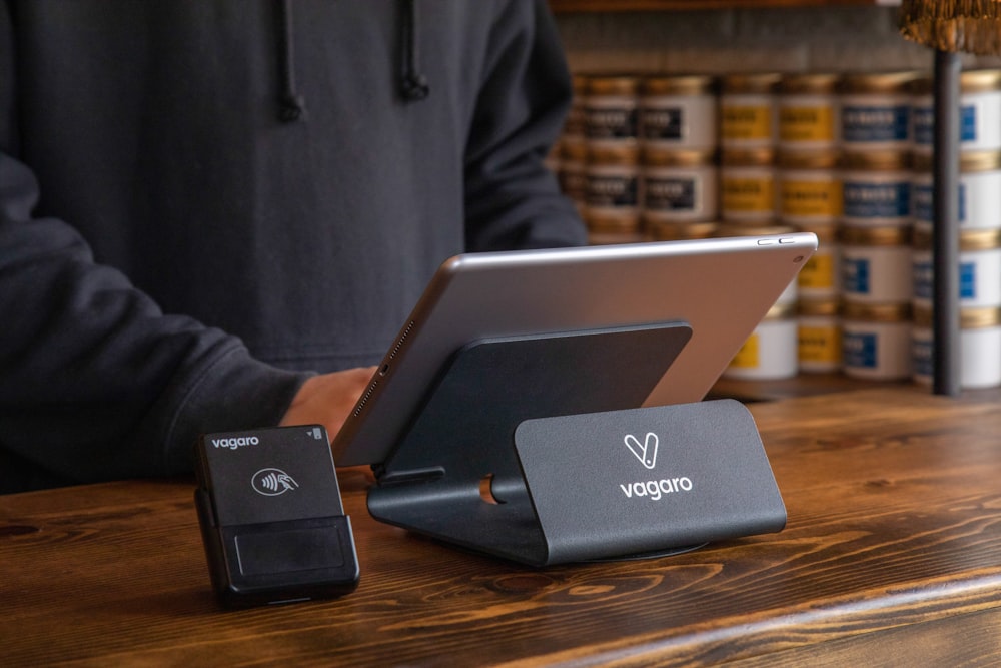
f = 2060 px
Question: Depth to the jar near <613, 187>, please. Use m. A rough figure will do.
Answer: It's 1.94 m away.

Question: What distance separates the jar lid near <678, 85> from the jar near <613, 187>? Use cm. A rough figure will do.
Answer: 13 cm or so.

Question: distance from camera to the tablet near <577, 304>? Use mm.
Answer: Around 1137 mm.

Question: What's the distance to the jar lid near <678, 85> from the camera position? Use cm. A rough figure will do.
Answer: 187 cm, roughly.

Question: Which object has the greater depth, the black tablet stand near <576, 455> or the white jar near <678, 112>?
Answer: The white jar is deeper.

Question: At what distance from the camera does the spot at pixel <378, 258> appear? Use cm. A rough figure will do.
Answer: Close to 151 cm.

